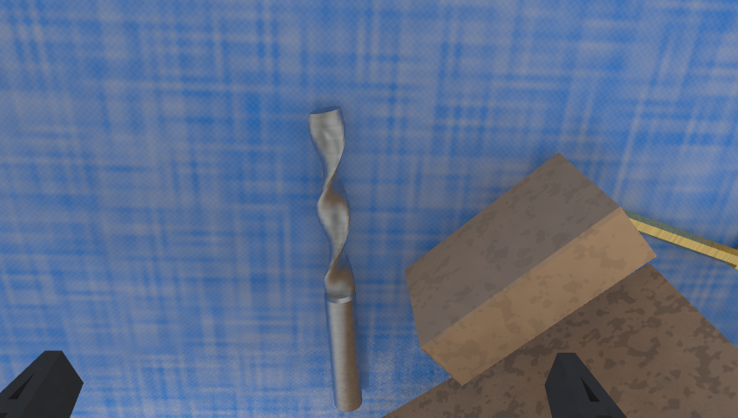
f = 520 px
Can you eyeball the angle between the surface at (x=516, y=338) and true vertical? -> ~90°
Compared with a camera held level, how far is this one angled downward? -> ~64°
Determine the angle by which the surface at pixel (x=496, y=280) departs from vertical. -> ~0°
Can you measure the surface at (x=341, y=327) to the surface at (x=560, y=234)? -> ~6.8 cm
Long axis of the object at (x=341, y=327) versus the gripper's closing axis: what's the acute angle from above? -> ~88°
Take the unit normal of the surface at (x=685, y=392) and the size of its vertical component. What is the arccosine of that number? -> ~90°
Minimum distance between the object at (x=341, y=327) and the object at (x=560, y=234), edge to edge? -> ~1.5 cm
